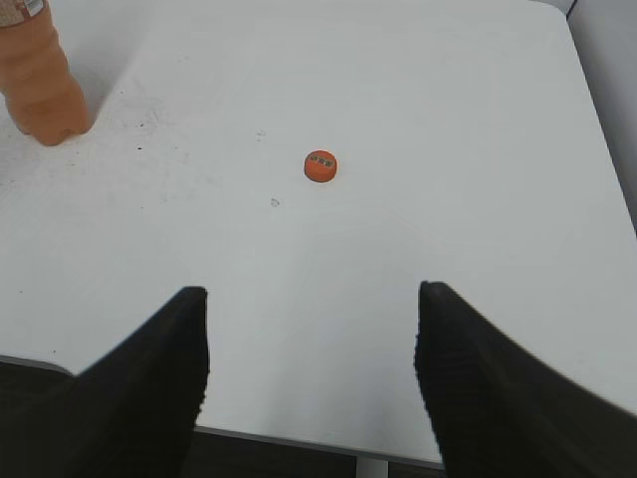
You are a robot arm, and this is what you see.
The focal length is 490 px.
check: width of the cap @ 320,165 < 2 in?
Yes
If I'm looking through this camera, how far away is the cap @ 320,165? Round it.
17 in
